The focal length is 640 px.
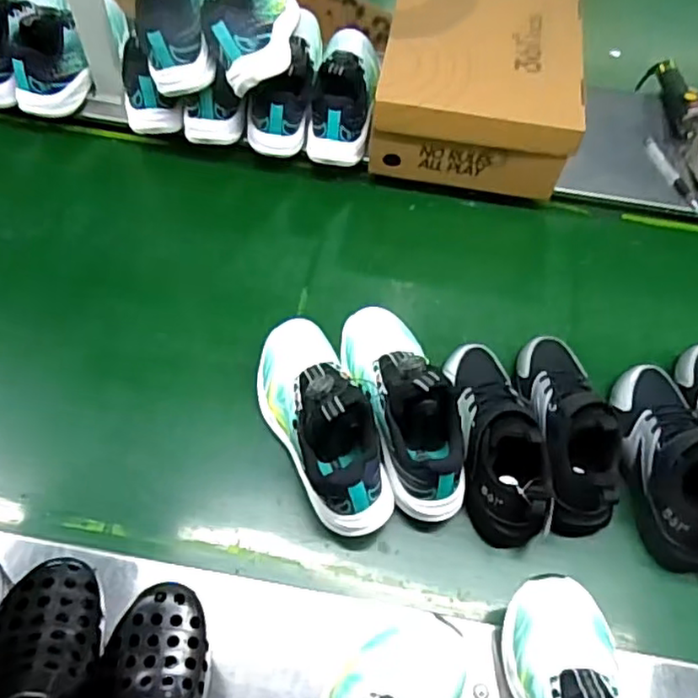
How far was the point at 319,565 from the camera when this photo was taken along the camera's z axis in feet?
2.026

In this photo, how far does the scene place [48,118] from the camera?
0.871 meters

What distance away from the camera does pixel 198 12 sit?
73.3cm

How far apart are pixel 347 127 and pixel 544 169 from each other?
256 millimetres

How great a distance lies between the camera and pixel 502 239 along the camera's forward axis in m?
0.843

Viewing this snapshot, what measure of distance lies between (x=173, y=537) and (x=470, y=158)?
56.8cm

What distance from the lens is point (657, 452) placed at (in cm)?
63.2

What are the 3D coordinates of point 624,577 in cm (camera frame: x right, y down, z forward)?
(28.4, 23.6, 65.6)

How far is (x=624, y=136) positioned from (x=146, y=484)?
0.802m

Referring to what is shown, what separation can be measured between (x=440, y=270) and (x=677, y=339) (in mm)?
299

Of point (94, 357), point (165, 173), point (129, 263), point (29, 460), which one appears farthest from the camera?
point (165, 173)

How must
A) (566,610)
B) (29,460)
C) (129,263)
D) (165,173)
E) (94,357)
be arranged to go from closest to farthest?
(566,610) → (29,460) → (94,357) → (129,263) → (165,173)

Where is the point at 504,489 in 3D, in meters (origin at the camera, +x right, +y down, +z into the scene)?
(0.147, 0.133, 0.602)

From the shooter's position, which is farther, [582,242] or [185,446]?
[582,242]

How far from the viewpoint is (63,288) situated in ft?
2.541

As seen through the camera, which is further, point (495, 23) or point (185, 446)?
point (495, 23)

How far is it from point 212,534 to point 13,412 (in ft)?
0.865

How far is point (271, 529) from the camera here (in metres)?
0.637

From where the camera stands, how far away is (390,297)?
782 mm

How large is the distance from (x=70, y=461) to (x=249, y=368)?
21.0cm

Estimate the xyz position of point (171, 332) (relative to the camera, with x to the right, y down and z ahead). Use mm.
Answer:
(-212, -20, 758)

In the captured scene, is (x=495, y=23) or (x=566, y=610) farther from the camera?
(x=495, y=23)

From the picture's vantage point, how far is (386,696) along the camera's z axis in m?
0.477
